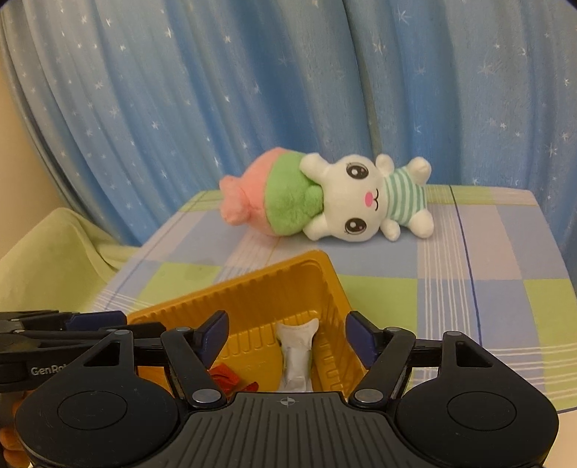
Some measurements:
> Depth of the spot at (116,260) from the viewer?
41.6 inches
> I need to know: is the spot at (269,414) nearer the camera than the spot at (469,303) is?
yes
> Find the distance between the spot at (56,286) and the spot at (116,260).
13.7 inches
